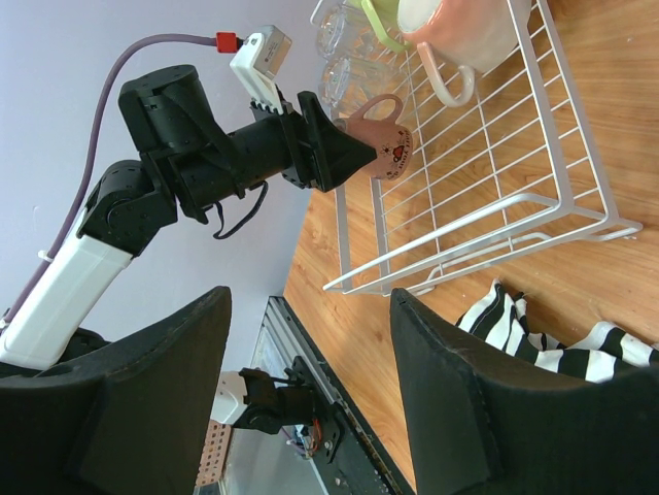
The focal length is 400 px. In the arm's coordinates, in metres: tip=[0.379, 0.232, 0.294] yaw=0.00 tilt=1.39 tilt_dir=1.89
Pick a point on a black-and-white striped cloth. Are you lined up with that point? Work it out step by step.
Black-and-white striped cloth: pixel (610, 351)
Spot straight below the gripper: (655, 337)
Gap right in the picture ≈ -0.027 m
Gap up in the picture ≈ -0.008 m
Picture right, in the arm's axes = (cos(yaw), sin(yaw)) = (cos(0.00), sin(0.00)) = (1.000, 0.000)
Picture up, in the arm's axes = (-sin(yaw), cos(yaw)) = (0.000, 1.000)
Move = gap right × picture right + gap up × picture up = -0.027 × (1.000, 0.000) + (-0.008) × (0.000, 1.000) = (-0.027, -0.008) m
Target = tip + move = (0.379, 0.232) + (-0.027, -0.008) = (0.352, 0.224) m
Distance to move = √((-0.027)² + (-0.008)²) = 0.028 m
Lined up (within 0.02 m)? 0.028 ≥ 0.02, so no
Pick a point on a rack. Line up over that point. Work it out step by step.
Rack: pixel (505, 183)
Spot straight below the gripper: (655, 337)
Gap right in the picture ≈ -0.094 m
Gap up in the picture ≈ 0.166 m
Picture right, in the arm's axes = (cos(yaw), sin(yaw)) = (cos(0.00), sin(0.00)) = (1.000, 0.000)
Picture up, in the arm's axes = (-sin(yaw), cos(yaw)) = (0.000, 1.000)
Move = gap right × picture right + gap up × picture up = -0.094 × (1.000, 0.000) + 0.166 × (0.000, 1.000) = (-0.094, 0.166) m
Target = tip + move = (0.379, 0.232) + (-0.094, 0.166) = (0.285, 0.398) m
Distance to move = √((-0.094)² + 0.166²) = 0.191 m
Lined up before the move (within 0.02 m)? 0.191 ≥ 0.02, so no
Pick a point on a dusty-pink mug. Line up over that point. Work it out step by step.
Dusty-pink mug: pixel (389, 138)
Spot straight below the gripper: (655, 337)
Gap right in the picture ≈ -0.177 m
Gap up in the picture ≈ 0.240 m
Picture right, in the arm's axes = (cos(yaw), sin(yaw)) = (cos(0.00), sin(0.00)) = (1.000, 0.000)
Picture up, in the arm's axes = (-sin(yaw), cos(yaw)) = (0.000, 1.000)
Move = gap right × picture right + gap up × picture up = -0.177 × (1.000, 0.000) + 0.240 × (0.000, 1.000) = (-0.177, 0.240) m
Target = tip + move = (0.379, 0.232) + (-0.177, 0.240) = (0.202, 0.472) m
Distance to move = √((-0.177)² + 0.240²) = 0.298 m
Lined up before the move (within 0.02 m)? 0.298 ≥ 0.02, so no
